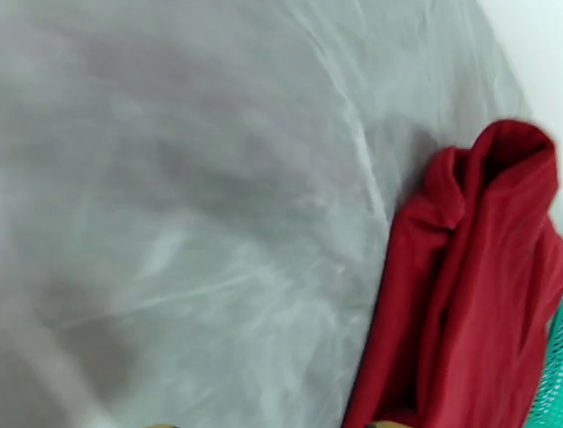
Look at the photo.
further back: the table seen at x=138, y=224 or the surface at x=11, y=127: The table seen at x=138, y=224.
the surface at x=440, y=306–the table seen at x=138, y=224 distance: 12.0 centimetres.
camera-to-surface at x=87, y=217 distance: 8.5 centimetres.
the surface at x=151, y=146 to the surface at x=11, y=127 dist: 3.4 centimetres.
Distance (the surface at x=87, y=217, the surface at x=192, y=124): 3.4 centimetres.
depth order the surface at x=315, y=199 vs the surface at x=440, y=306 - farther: The surface at x=440, y=306.
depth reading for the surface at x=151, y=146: 9.3 centimetres.
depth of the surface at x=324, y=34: 12.4 centimetres.
